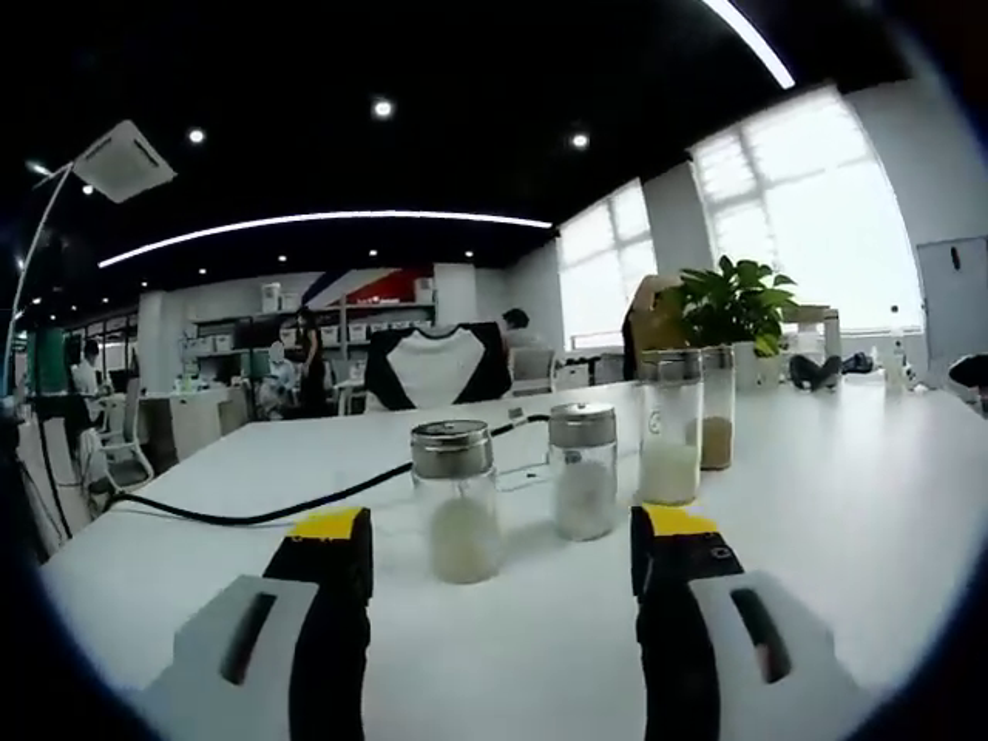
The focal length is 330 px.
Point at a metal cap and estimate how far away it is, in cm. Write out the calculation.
Location: (451, 448)
Edges: (412, 449), (491, 449)
Size in pixels = 491 − 412 = 79 px
True size ≈ 4.0 cm
Distance from the camera = focal length × true size / size in pixels = 330 × 4.0 / 79 = 16.7 cm
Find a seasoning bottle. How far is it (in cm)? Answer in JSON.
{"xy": [581, 428], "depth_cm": 18.9}
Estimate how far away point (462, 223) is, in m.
4.492
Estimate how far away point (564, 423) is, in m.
0.193
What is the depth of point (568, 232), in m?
4.035
